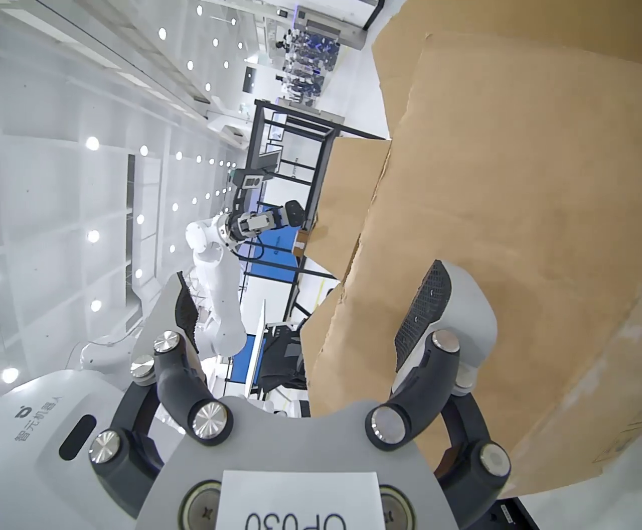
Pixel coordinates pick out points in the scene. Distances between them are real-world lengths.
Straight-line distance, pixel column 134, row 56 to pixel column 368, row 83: 374 cm.
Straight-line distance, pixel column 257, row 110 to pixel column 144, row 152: 470 cm.
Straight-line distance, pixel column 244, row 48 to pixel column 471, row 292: 688 cm.
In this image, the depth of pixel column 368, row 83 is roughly 298 cm.
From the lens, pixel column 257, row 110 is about 108 cm away.
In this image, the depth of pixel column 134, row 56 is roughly 361 cm.
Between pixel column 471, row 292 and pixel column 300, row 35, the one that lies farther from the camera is pixel column 300, row 35.
